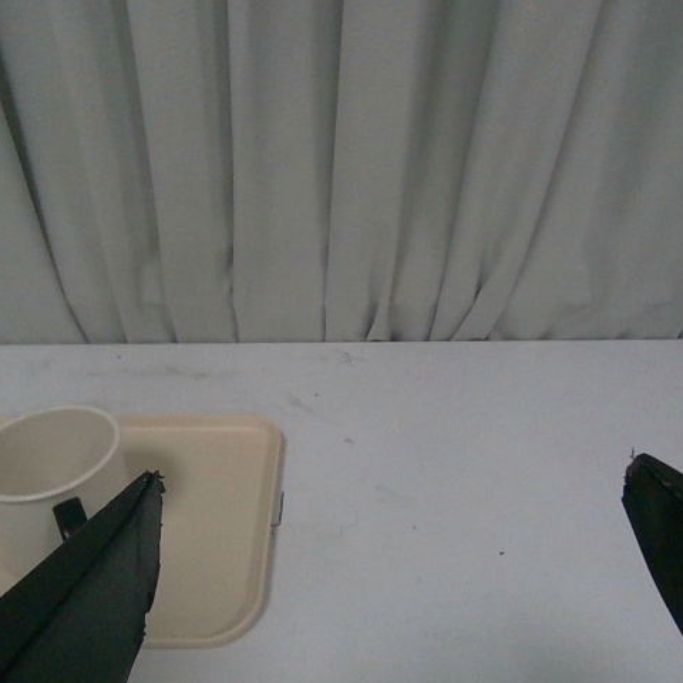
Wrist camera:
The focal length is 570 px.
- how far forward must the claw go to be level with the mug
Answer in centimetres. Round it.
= 25
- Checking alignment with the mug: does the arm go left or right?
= left
